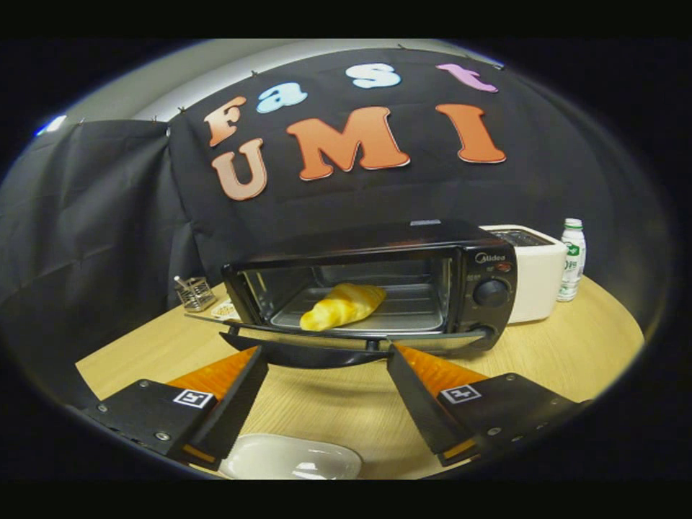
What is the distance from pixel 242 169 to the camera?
0.833 metres

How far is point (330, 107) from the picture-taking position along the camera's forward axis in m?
0.652

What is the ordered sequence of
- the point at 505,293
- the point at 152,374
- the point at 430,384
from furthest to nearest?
1. the point at 152,374
2. the point at 505,293
3. the point at 430,384

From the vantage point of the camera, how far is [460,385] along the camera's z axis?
8.5 cm

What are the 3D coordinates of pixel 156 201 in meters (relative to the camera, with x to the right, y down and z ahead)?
(-0.904, -0.341, 0.839)

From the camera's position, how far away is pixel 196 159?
85.4cm

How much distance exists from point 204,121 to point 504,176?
124.6 cm

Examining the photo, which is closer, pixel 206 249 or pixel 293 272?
pixel 293 272

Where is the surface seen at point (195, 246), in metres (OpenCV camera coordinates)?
(-0.770, -0.083, 1.040)

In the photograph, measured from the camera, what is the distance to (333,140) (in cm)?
70.5

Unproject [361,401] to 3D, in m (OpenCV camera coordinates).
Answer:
(0.022, 0.188, 0.228)

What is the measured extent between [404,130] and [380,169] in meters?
0.174

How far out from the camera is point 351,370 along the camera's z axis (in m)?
0.288

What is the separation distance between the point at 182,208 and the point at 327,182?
78.1 centimetres

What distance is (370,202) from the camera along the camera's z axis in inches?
30.27

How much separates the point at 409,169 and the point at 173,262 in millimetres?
1141

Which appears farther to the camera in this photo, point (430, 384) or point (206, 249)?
point (206, 249)

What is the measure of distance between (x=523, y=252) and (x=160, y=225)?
130.6 centimetres

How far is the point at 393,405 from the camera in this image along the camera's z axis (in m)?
0.213

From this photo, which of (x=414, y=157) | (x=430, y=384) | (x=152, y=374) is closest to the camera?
(x=430, y=384)

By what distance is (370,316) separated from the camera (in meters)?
0.302

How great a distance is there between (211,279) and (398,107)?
1252 mm

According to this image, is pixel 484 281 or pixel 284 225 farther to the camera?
pixel 284 225
